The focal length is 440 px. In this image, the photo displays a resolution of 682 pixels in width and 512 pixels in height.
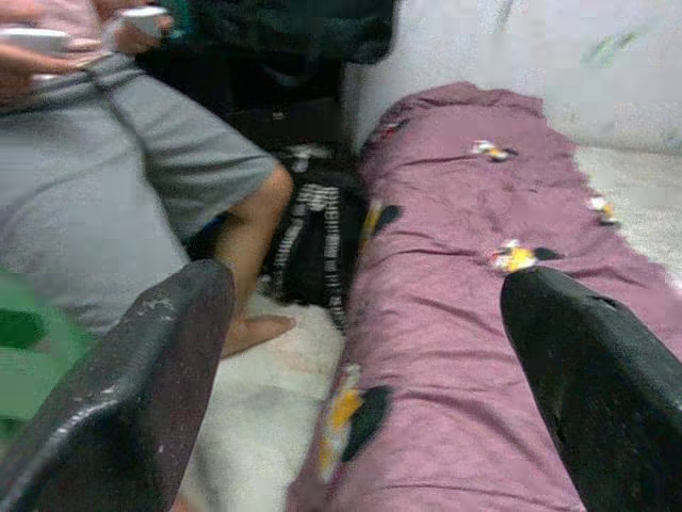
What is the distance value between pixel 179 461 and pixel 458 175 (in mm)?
1005

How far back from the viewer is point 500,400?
490mm

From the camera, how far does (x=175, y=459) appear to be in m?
0.072

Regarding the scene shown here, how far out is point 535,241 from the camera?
0.792 meters

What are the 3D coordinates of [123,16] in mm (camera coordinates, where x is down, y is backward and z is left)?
(-369, -675, 342)

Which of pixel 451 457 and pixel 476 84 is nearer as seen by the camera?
pixel 451 457

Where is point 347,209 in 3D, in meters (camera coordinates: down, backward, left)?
(-0.117, -1.129, -0.011)

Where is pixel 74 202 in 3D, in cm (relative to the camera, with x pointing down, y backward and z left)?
(-6.2, -51.5, 31.9)

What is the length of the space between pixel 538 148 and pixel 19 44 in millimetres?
1111

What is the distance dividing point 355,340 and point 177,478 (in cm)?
62.4

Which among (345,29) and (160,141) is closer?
(160,141)

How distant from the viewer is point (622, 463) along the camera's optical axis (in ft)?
0.206

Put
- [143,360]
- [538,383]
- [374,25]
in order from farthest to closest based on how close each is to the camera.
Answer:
[374,25] → [538,383] → [143,360]

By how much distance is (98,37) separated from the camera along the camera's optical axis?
0.681 meters

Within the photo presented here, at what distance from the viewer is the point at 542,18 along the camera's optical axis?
1.220 meters

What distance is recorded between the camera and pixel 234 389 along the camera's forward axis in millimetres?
986

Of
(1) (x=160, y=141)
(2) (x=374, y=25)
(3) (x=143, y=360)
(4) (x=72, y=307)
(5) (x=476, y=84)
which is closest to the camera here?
(3) (x=143, y=360)

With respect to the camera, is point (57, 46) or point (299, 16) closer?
point (57, 46)

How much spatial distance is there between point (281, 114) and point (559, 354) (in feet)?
3.553

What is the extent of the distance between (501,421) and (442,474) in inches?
3.46

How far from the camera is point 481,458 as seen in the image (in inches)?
17.24

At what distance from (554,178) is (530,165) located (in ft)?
0.257

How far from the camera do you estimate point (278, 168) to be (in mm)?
868
